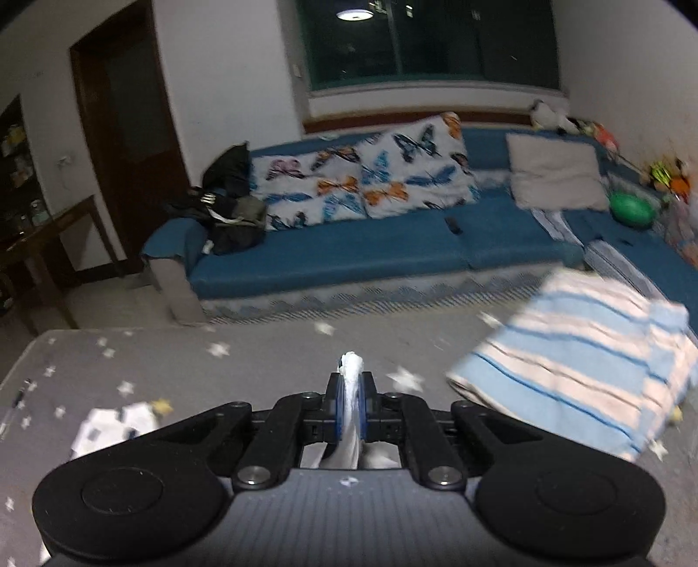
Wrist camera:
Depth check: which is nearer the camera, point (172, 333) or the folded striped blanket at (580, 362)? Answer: the folded striped blanket at (580, 362)
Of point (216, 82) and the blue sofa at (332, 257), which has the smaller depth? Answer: the blue sofa at (332, 257)
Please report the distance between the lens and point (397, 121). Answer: 1.79 m
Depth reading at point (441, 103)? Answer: 1.83 m
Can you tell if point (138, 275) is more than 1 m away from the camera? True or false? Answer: true
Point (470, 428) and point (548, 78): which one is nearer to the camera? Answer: point (470, 428)
